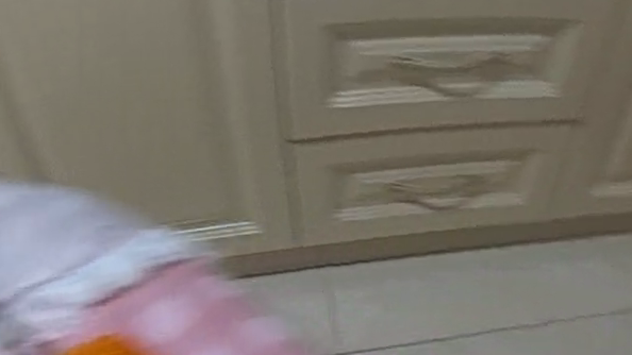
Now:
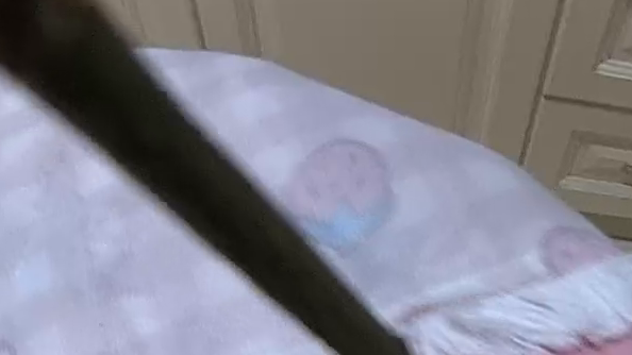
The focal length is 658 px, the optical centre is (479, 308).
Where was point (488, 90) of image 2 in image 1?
[243, 150]
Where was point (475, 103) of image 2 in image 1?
[233, 164]
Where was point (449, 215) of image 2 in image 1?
[33, 238]
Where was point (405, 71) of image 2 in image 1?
[166, 151]
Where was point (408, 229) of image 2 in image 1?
[9, 253]
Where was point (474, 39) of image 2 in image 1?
[214, 107]
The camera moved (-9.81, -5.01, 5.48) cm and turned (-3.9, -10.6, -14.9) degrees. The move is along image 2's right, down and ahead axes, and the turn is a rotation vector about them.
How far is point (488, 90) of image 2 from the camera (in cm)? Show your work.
Same point in image 1: (243, 150)
Lens distortion: too large to triangulate
Depth ≈ 74.9 cm
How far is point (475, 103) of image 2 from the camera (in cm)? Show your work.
Same point in image 1: (233, 164)
Lens distortion: too large to triangulate
Depth ≈ 77.0 cm
